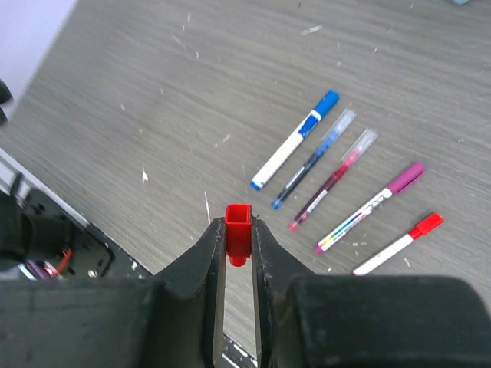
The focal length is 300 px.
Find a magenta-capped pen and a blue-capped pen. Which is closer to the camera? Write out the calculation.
Magenta-capped pen: pixel (403, 182), depth ≈ 30.7 cm
Blue-capped pen: pixel (348, 115), depth ≈ 34.0 cm
Compare the depths: 30.7 < 34.0
Answer: magenta-capped pen
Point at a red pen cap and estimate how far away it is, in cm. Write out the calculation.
Pixel: (433, 220)
Edge pixels: (411, 236), (440, 215)
Size in pixels = √((440 - 411)² + (236 - 215)²) = 36 px
True size ≈ 3.3 cm
Depth = focal length × true size / size in pixels = 300 × 3.3 / 36 = 27.5 cm
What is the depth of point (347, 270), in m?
0.317
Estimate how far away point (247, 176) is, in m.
0.371
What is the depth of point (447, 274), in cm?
28.9
